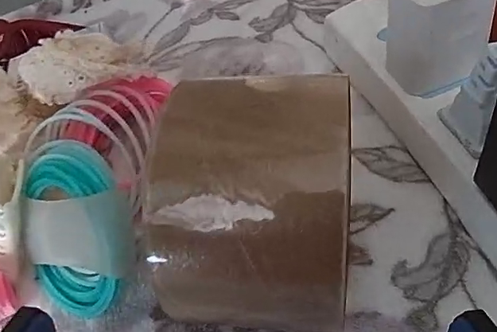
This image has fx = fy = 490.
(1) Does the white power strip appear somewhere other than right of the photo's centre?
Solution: no
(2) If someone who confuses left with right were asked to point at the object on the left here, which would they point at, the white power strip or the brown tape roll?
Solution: the white power strip
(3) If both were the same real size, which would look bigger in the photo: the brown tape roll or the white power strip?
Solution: the brown tape roll
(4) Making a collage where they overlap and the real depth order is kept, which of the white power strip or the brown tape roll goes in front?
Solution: the brown tape roll
